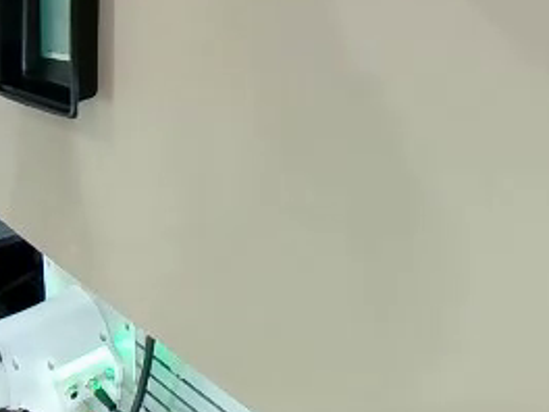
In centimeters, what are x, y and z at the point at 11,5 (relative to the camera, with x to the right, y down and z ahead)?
(-24.1, -18.4, 63.6)

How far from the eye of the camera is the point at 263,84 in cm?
42.9

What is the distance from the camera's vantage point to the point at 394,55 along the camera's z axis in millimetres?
356

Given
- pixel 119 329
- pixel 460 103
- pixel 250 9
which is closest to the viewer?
pixel 460 103

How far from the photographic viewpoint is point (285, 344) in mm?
461

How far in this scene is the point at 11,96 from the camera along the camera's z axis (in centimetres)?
64.2

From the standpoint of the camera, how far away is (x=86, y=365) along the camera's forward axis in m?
0.890

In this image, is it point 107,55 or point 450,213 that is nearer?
point 450,213

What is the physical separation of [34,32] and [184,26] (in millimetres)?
224

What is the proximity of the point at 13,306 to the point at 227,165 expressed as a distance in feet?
8.725

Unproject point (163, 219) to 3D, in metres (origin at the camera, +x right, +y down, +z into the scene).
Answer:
(-0.080, 0.009, 0.534)

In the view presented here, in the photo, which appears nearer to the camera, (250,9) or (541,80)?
(541,80)

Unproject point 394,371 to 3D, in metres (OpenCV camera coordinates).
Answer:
(0.065, 0.090, 0.395)

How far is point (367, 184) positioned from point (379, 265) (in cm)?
4.3

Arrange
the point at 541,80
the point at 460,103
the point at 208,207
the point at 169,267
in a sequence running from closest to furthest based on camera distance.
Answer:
the point at 541,80 < the point at 460,103 < the point at 208,207 < the point at 169,267

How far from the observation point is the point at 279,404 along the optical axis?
1.566 ft

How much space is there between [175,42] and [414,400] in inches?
10.79

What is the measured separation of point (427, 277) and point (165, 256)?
0.237 metres

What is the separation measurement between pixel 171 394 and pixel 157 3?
51.7 centimetres

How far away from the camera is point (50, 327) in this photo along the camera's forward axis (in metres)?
0.891

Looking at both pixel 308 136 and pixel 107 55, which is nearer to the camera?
pixel 308 136

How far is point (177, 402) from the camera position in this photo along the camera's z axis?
2.805 ft

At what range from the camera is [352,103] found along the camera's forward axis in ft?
1.252
